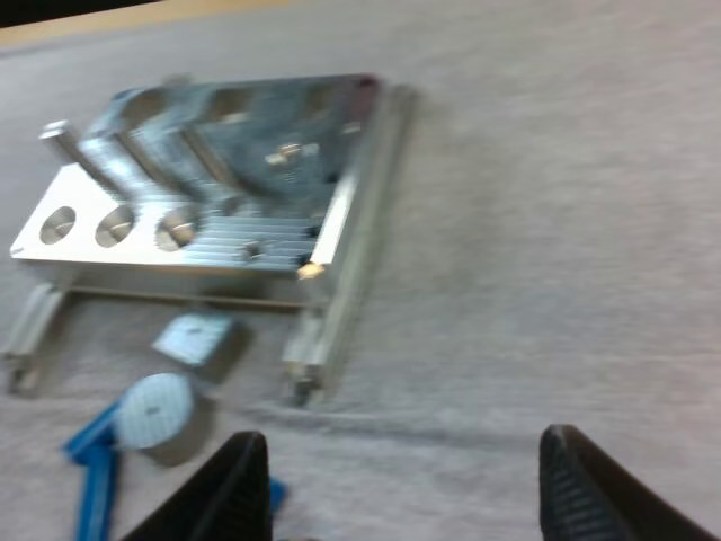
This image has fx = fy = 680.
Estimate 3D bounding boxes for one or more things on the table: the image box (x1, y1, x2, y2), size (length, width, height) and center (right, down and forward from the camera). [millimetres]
- metal cylinder: [115, 373, 211, 465], [52, 48, 28], [-118, 93, 423] mm
- blue plastic part: [62, 401, 119, 465], [41, 16, 16], [-165, 106, 438] mm

